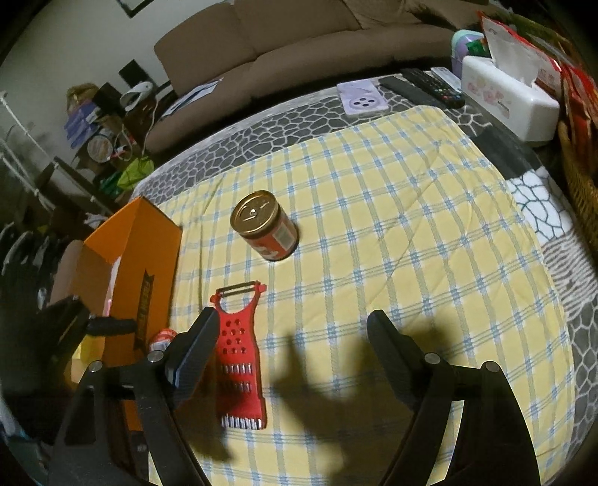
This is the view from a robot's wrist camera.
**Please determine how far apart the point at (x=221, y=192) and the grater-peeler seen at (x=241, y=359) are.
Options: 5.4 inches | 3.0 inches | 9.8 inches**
9.8 inches

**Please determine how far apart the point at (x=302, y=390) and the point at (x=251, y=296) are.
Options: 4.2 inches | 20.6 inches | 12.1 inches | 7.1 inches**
4.2 inches

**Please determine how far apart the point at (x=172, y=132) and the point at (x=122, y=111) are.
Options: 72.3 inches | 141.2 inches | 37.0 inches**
37.0 inches

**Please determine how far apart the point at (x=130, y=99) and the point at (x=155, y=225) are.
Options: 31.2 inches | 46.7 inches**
46.7 inches

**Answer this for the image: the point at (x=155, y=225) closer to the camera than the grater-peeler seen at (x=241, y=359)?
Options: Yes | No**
No

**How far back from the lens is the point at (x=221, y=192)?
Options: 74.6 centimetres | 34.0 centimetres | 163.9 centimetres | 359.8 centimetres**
34.0 centimetres

